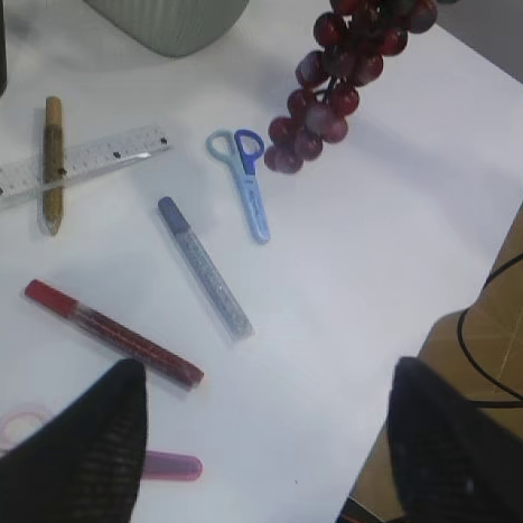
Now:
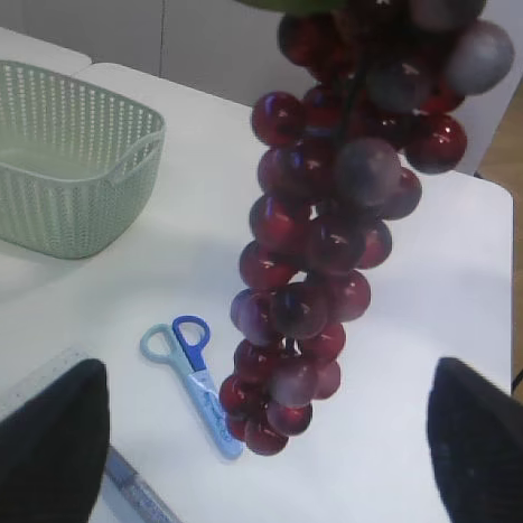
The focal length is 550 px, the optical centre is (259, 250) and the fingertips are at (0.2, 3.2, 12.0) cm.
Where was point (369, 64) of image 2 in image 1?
out of view
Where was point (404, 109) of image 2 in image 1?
out of view
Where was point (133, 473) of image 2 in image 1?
[187, 225]
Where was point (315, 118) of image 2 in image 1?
out of view
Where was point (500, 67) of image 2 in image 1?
out of view
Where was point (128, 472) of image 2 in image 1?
[183, 223]
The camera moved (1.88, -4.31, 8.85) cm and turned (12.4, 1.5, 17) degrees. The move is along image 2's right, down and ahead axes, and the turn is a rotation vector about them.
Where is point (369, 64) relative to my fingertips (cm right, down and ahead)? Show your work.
Same point in image 1: out of view, so can't triangulate
Depth ~ 14.6 cm
Right of the camera = (x - centre x) * depth / focal length = (369 - 259) * 14.6 / 550 = 2.9 cm
Down from the camera = (y - centre y) * depth / focal length = (64 - 250) * 14.6 / 550 = -4.9 cm
From the fingertips = (right, down, depth) - fingertips = (2.9, -4.9, 14.6) - (0.2, 3.2, 12.0) = (2.7, -8.1, 2.6) cm
Between the fingers? no
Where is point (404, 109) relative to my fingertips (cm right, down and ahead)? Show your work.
Same point in image 1: out of view, so can't triangulate
Depth ~ 14.9 cm
Right of the camera = (x - centre x) * depth / focal length = (404 - 259) * 14.9 / 550 = 3.9 cm
Down from the camera = (y - centre y) * depth / focal length = (109 - 250) * 14.9 / 550 = -3.8 cm
From the fingertips = (right, down, depth) - fingertips = (3.9, -3.8, 14.9) - (0.2, 3.2, 12.0) = (3.7, -7.0, 2.9) cm
Between the fingers? no
